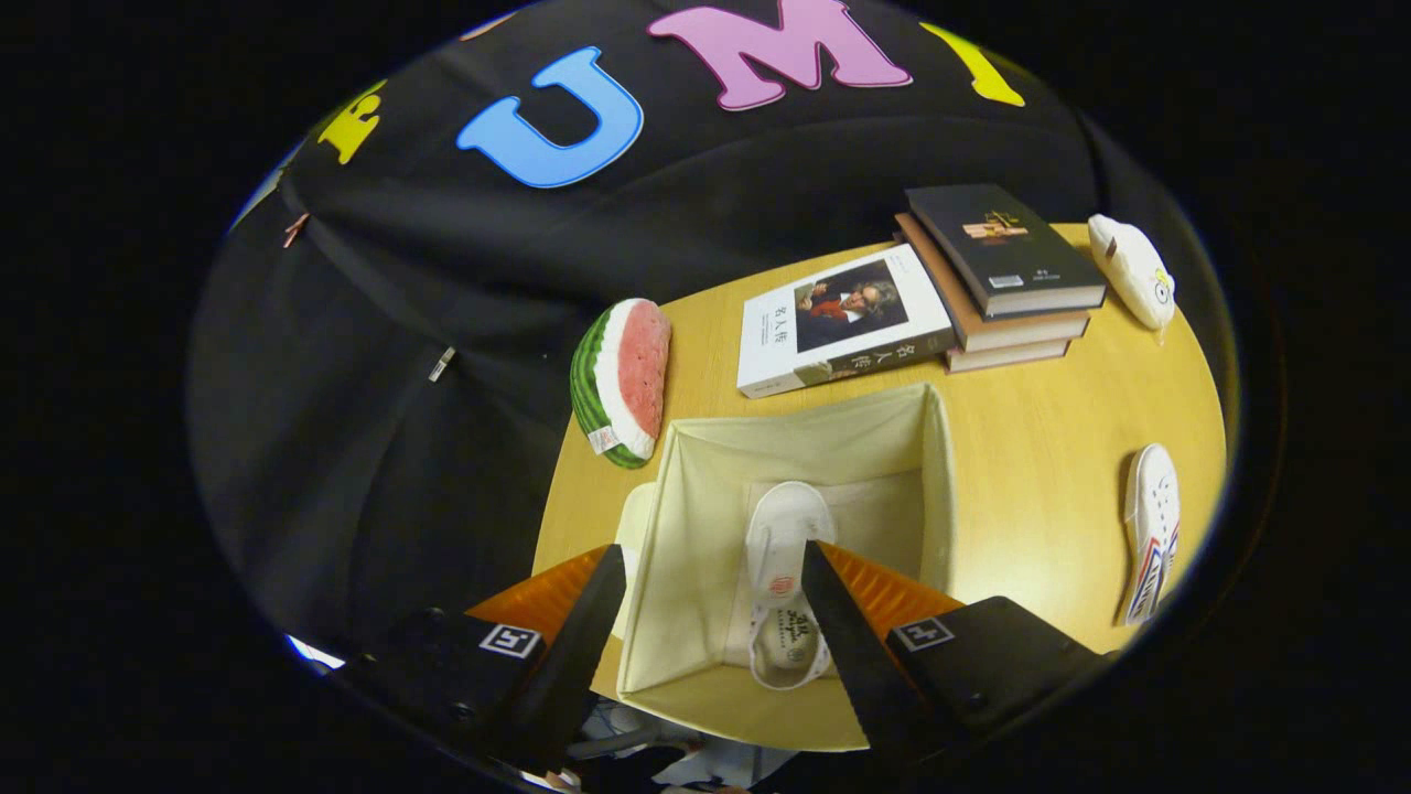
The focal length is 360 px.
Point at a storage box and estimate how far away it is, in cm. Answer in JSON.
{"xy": [864, 448], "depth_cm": 26.8}
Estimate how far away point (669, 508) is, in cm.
26.1
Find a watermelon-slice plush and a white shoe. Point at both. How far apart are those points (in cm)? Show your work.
Watermelon-slice plush: pixel (620, 356), depth ≈ 47.8 cm
White shoe: pixel (796, 514), depth ≈ 32.1 cm
Gap in the image plane ≈ 28.5 cm
Depth gap = 47.8 − 32.1 = 15.7 cm
Straight-line distance = √(gap in the image plane² + depth gap²) = √(28.5² + 15.7²) = 32.5 cm
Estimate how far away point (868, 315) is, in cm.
36.8
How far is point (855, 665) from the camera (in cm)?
7.3
